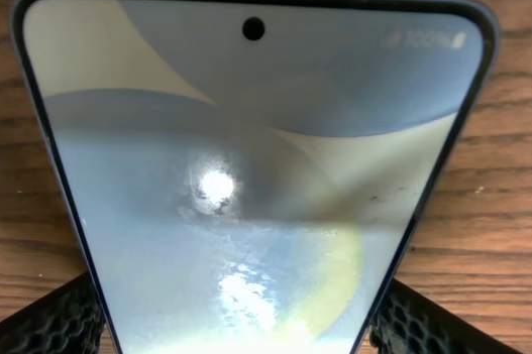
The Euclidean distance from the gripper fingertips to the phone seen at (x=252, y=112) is 2.3 in.
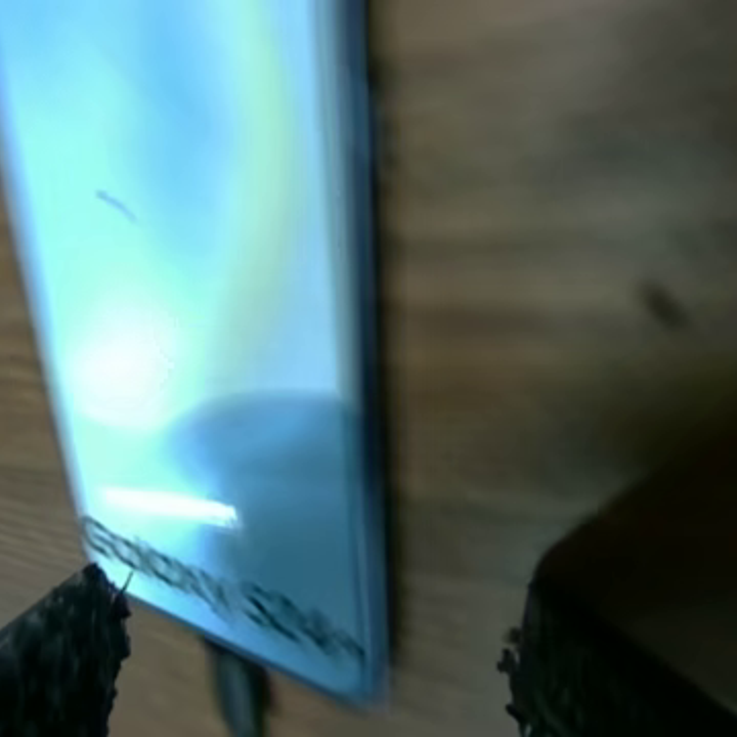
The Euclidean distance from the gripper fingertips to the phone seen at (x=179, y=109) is 2.9 in.
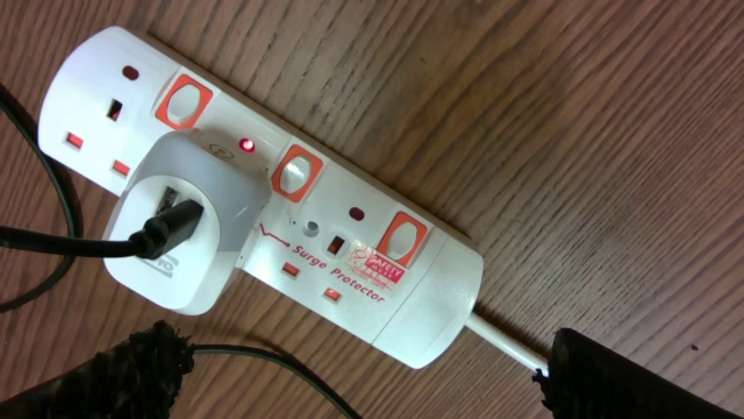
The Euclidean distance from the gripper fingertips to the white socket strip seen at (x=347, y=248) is 2.9 in.
